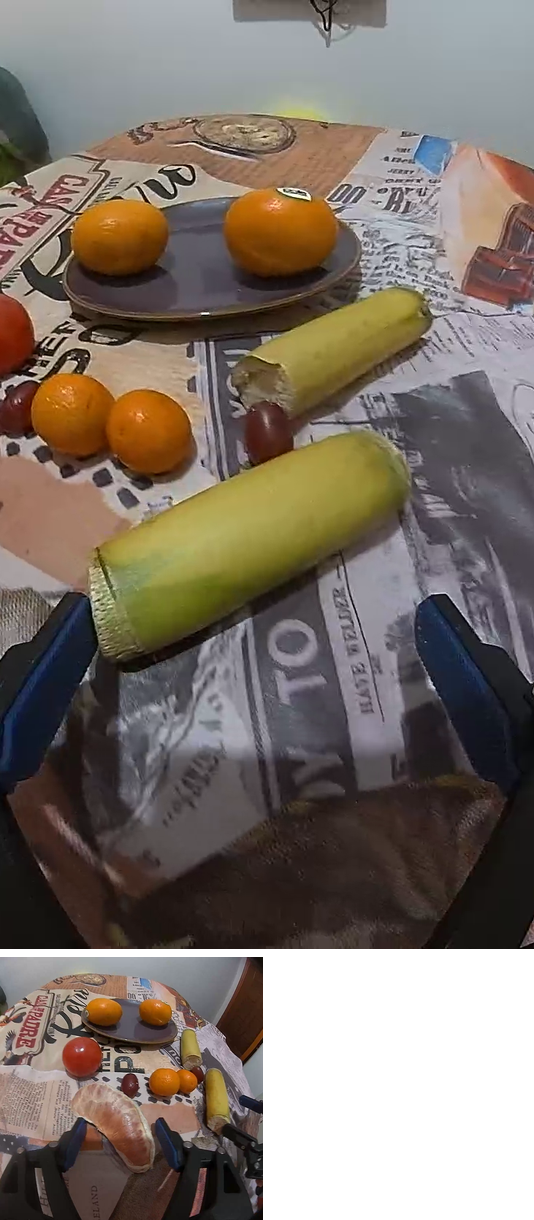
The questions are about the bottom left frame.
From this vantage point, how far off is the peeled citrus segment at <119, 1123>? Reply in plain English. Measured from the camera, the peeled citrus segment at <119, 1123> is 0.108 m away.
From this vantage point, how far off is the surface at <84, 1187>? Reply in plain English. Measured from the camera, the surface at <84, 1187> is 0.078 m away.
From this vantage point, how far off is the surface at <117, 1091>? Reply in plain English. Measured from the camera, the surface at <117, 1091> is 0.119 m away.
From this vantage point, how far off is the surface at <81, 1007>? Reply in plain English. Measured from the camera, the surface at <81, 1007> is 0.230 m away.
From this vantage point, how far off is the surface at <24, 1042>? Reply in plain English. Measured from the camera, the surface at <24, 1042> is 0.140 m away.
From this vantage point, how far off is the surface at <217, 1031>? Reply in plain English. Measured from the camera, the surface at <217, 1031> is 0.331 m away.
